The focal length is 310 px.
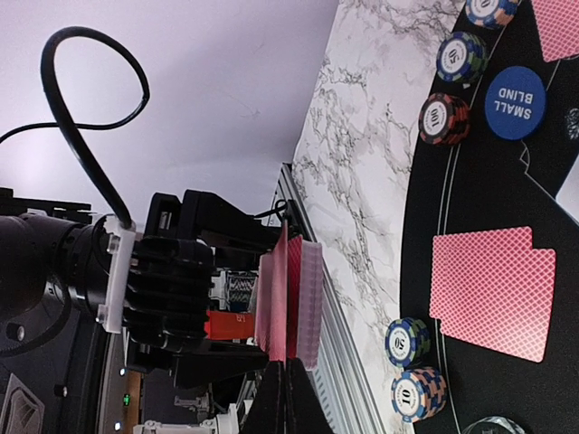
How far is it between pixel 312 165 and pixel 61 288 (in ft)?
1.37

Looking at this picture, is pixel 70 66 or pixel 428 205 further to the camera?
pixel 70 66

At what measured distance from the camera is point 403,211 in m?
0.27

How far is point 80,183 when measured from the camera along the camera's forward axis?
2.148ft

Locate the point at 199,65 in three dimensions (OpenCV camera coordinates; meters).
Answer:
(-0.152, -0.276, 0.518)

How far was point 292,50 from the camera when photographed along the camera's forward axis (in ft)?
1.71

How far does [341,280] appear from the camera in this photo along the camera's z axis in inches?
14.54

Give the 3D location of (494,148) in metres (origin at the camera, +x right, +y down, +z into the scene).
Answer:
(0.139, -0.043, 0.168)

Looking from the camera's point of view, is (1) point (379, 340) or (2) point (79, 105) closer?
(1) point (379, 340)

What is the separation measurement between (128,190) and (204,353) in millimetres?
653

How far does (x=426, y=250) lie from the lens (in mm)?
229

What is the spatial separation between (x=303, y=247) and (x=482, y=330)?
13.4 centimetres

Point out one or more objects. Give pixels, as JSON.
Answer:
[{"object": "deck", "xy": [293, 298]}]

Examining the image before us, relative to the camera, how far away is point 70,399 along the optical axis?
3.26 metres

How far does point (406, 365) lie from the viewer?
207mm

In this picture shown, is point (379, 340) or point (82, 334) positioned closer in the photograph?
point (379, 340)

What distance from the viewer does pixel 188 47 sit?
490mm

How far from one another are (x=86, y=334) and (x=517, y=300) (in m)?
6.11
